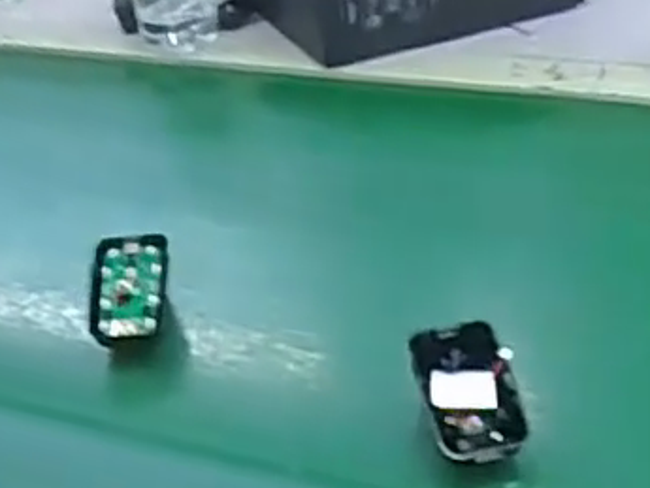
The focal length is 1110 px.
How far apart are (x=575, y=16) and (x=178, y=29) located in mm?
331

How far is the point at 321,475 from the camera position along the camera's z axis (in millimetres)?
512

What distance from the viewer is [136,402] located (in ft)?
1.984

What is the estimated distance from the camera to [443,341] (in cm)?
53.0

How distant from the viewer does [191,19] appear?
3.021 feet

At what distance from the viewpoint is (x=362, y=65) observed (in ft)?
2.850

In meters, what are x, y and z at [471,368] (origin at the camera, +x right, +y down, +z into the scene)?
(0.070, 0.060, 0.536)

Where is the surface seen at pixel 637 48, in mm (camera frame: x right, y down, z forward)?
(238, -150, 851)

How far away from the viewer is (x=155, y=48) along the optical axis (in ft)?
3.035

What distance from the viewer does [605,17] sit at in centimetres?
90.6

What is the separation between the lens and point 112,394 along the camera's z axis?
60.4 cm

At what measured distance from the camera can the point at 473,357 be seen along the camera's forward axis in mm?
525

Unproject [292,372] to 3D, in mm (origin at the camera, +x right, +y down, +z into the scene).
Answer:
(-17, 67, 583)
